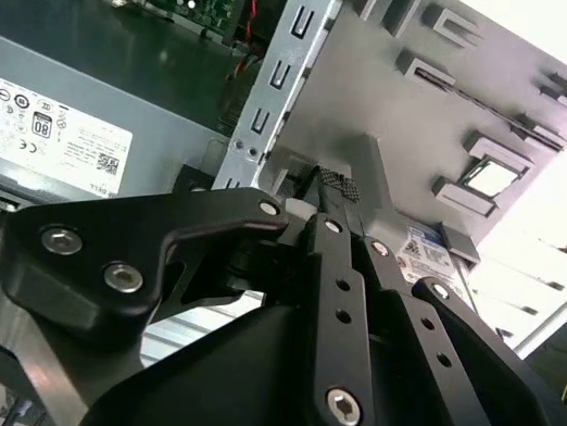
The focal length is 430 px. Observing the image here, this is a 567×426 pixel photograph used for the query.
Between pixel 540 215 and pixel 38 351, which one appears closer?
pixel 38 351

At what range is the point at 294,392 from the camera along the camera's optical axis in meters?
0.067

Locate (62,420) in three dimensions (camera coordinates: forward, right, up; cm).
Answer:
(6.6, -3.4, -3.2)

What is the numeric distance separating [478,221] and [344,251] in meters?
0.329

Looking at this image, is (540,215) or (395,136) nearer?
(395,136)

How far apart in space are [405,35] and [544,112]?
0.131 m

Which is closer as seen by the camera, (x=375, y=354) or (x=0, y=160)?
(x=375, y=354)

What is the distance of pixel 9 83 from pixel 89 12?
86 mm

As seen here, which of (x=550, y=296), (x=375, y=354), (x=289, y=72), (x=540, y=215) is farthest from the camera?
(x=550, y=296)

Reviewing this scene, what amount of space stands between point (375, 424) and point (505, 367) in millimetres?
48

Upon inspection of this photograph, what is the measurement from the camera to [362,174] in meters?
0.321

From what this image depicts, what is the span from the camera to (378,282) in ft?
0.355

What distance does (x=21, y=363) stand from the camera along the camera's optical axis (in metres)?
0.074

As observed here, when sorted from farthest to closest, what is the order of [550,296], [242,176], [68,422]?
[550,296]
[242,176]
[68,422]

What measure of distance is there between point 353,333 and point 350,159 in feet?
0.990

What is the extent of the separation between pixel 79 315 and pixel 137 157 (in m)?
0.162

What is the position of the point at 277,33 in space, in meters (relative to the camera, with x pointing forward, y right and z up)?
(0.169, -0.002, 0.070)

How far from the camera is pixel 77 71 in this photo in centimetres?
19.8

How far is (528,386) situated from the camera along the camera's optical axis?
0.289 feet

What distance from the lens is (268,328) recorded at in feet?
0.273

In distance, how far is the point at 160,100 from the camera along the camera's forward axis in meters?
0.208

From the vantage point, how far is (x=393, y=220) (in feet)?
0.824

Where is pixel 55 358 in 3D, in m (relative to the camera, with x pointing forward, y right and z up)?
(0.066, -0.035, -0.022)
